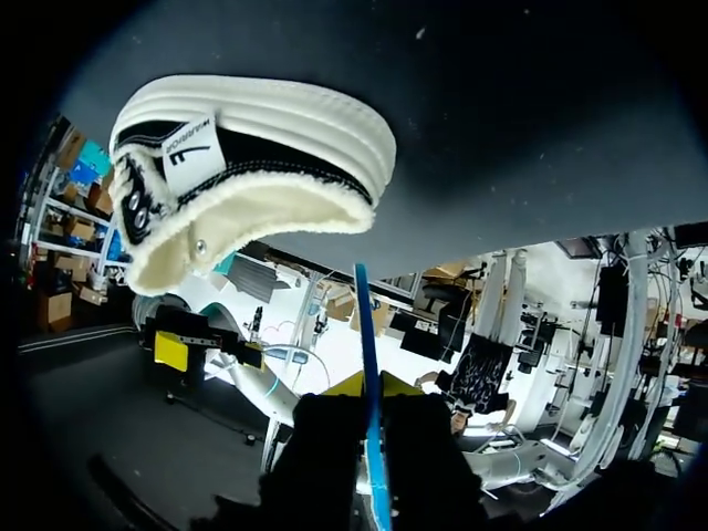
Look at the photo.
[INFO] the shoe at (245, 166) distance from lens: 0.08m.
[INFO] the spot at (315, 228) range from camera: 0.14m.
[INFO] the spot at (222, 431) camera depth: 2.21m.
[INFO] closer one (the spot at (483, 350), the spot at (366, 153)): The spot at (366, 153).
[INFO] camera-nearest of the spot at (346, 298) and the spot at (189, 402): The spot at (346, 298).
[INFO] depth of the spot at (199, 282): 3.00m.
